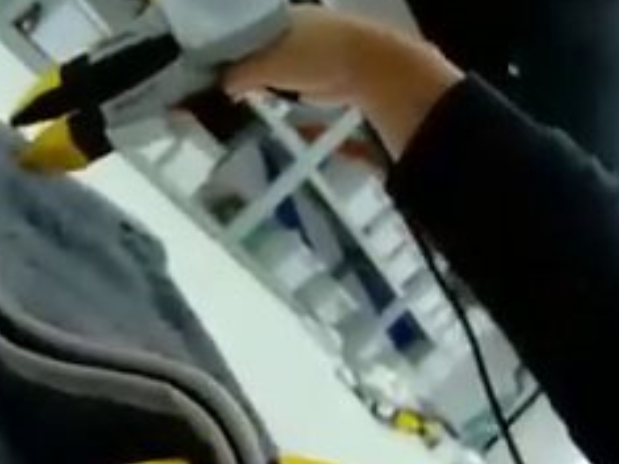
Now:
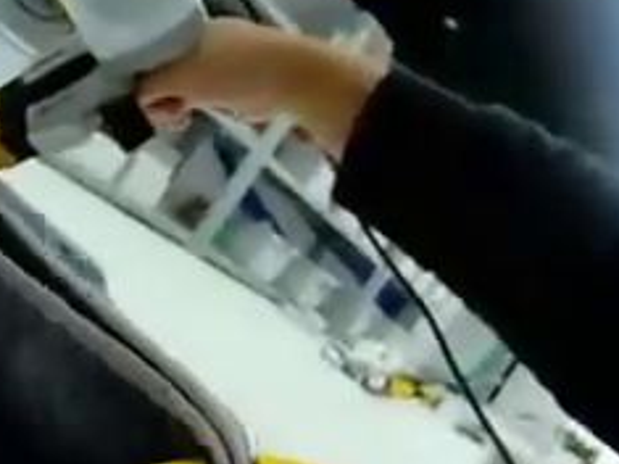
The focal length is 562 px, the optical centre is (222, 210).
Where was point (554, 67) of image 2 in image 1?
[606, 132]
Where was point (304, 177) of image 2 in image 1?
[344, 194]
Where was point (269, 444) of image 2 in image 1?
[289, 444]
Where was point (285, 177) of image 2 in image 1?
[325, 192]
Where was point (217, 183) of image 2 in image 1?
[257, 185]
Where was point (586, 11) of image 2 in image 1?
out of view
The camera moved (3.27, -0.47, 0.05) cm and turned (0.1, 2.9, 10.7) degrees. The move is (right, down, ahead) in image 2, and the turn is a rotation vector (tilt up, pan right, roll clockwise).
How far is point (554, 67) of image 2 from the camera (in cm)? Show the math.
In image 1: (606, 132)
Lens distortion: too large to triangulate
Estimated depth ≈ 308.4 cm
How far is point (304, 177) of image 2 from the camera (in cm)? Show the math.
In image 1: (344, 194)
Lens distortion: small
Corrected for the turn = (344, 194) rotated by (-0.1, -2.9, -10.7) degrees = (310, 176)
Shift in x = 310 − 304 = 6 px, too small to triangulate
Estimated depth ≈ 313.7 cm
